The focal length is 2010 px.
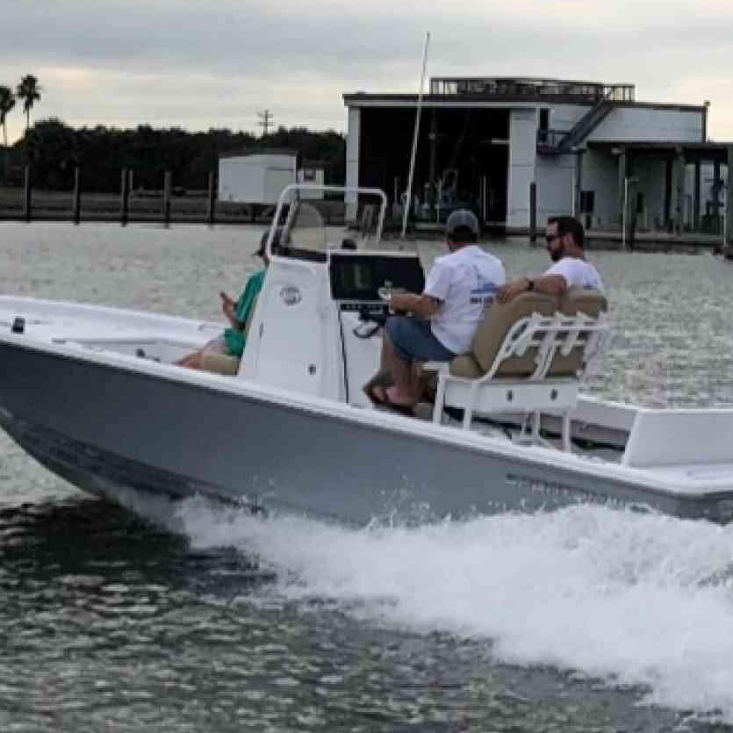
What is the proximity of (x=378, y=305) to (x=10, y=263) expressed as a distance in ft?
178

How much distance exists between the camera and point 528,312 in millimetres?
11199

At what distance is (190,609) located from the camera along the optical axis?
38.1ft

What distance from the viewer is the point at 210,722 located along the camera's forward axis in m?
9.49

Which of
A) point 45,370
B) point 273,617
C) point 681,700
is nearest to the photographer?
point 681,700

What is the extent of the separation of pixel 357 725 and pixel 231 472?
3304 mm

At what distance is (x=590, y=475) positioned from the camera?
10374mm

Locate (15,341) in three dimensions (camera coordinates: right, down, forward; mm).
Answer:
(-2337, -170, 13384)

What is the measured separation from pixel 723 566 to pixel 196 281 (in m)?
47.1

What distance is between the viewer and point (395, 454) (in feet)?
37.2

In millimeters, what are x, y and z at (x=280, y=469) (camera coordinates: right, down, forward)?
(-518, 617, 12132)

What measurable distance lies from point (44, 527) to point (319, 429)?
3.44 metres

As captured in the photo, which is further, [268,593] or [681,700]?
[268,593]

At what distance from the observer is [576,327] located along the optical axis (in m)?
11.4

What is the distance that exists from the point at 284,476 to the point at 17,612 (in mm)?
1764

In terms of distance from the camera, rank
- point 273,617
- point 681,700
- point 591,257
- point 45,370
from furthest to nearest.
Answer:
1. point 591,257
2. point 45,370
3. point 273,617
4. point 681,700

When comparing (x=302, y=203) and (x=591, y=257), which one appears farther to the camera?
(x=591, y=257)

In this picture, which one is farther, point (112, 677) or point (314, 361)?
point (314, 361)

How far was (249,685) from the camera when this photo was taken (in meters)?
10.1

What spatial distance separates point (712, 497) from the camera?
10252 millimetres

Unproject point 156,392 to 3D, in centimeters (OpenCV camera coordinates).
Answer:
(-132, 17, 1266)

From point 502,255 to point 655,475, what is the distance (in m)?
66.5

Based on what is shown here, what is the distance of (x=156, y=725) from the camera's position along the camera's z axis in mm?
9416
